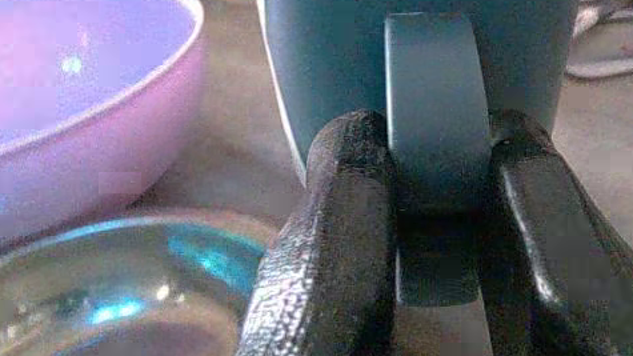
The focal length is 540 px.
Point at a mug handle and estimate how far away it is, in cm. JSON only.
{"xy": [437, 108], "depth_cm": 7.6}
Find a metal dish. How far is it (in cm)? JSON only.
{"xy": [75, 354], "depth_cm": 14.7}
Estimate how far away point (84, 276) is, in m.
0.155
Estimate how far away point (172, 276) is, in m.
0.155
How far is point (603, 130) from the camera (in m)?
0.212
